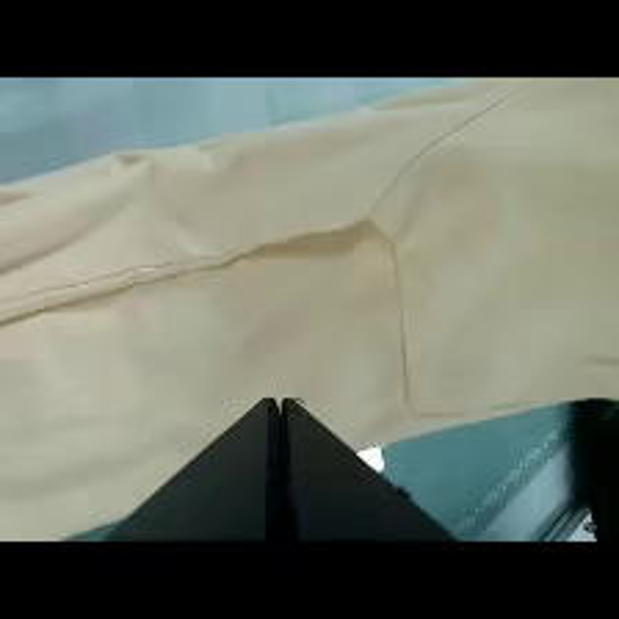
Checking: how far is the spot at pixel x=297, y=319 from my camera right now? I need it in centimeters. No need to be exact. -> approx. 38 cm
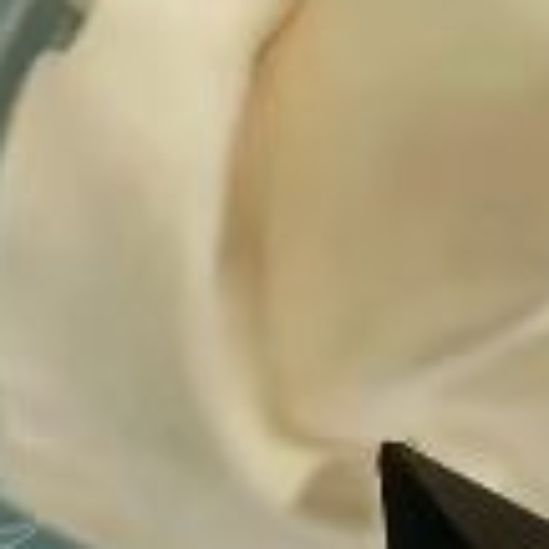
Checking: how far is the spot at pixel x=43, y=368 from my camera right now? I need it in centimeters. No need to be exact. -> approx. 22 cm
